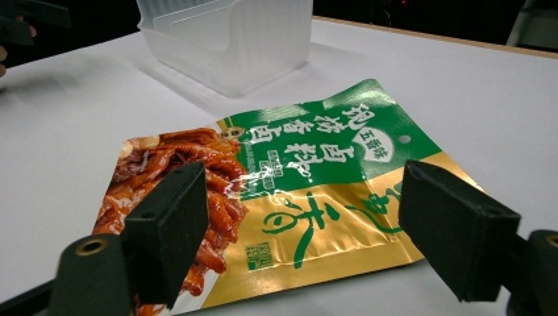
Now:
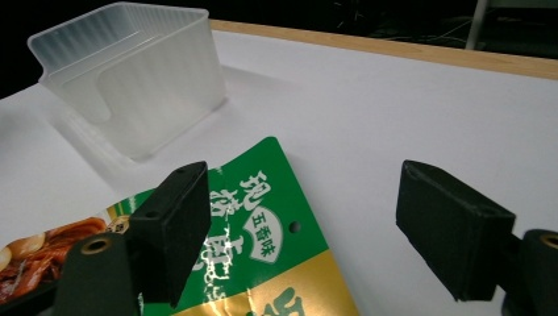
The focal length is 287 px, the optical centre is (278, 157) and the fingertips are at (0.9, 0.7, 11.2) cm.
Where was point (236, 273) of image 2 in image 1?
[353, 169]
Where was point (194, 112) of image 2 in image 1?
[283, 65]
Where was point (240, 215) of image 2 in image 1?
[346, 133]
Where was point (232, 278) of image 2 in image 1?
[350, 172]
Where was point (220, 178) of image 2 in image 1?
[322, 108]
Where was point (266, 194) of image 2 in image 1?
[371, 118]
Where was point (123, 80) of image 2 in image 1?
[245, 16]
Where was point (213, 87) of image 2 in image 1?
[302, 48]
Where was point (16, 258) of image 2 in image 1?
[137, 150]
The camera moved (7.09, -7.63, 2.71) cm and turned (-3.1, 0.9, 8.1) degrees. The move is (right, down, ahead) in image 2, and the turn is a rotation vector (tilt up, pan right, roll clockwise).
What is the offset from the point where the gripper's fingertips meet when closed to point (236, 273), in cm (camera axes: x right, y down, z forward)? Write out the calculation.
Same point in image 1: (353, 169)
Lens distortion: small
Corrected for the turn = (353, 169) rotated by (3.1, -0.9, -8.1) degrees = (348, 143)
Disparity in y = 143 - 273 = -130 px
Pixels from centre = 143 - 157 = -14 px
Depth = (focal length * move down - pixels from centre * move ahead) / disparity = (287 * (-7.63) - (-14) * 2.71) / (-130) = (-2189.81 - (-37.94)) / (-130) = -2151.87 / (-130) = 16.6 cm
Right of the camera = (x - centre x) * depth / focal length = (236 - 278) * 16.6 / 287 = -2.4 cm
Down from the camera = (y - centre y) * depth / focal length = (273 - 157) * 16.6 / 287 = 6.7 cm
From the fingertips = (right, down, depth) - fingertips = (-2.4, 6.7, 16.6) - (0.9, 0.7, 11.2) = (-3.3, 6.0, 5.4) cm
Between the fingers? no
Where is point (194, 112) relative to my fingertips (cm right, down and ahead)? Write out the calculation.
Same point in image 1: (283, 65)
Lens distortion: small
Corrected for the turn = (283, 65) rotated by (3.1, -0.9, -8.1) degrees = (264, 48)
Disparity in x = 264 - 194 = 70 px
Pixels from centre = 264 - 278 = -14 px
Depth = (focal length * move right - pixels from centre * move ahead) / disparity = (287 * 7.09 - (-14) * 2.71) / 70 = (2034.83 - (-37.94)) / 70 = 2072.77 / 70 = 29.6 cm
Right of the camera = (x - centre x) * depth / focal length = (194 - 278) * 29.6 / 287 = -8.7 cm
Down from the camera = (y - centre y) * depth / focal length = (112 - 157) * 29.6 / 287 = -4.6 cm
From the fingertips = (right, down, depth) - fingertips = (-8.7, -4.6, 29.6) - (0.9, 0.7, 11.2) = (-9.6, -5.3, 18.4) cm
Between the fingers? no
